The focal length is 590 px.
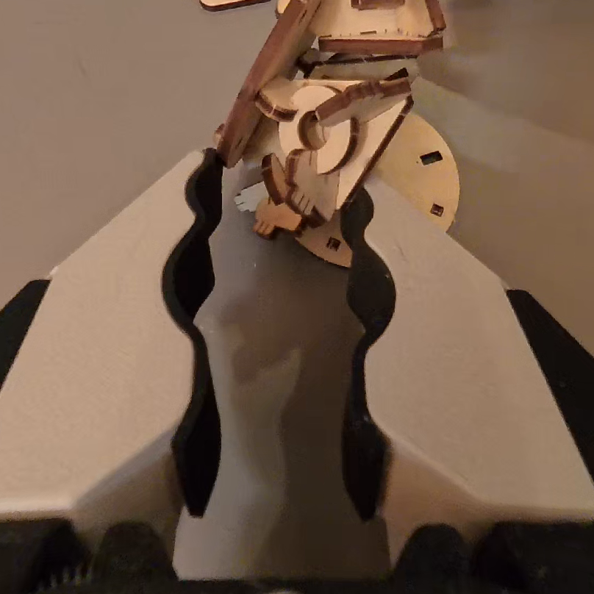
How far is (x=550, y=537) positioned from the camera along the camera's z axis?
6.5cm

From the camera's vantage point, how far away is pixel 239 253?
163 mm

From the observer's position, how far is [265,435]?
0.154 m

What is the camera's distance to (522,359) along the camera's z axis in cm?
8.4

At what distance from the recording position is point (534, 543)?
64 mm

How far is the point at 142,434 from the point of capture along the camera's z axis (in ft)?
0.240
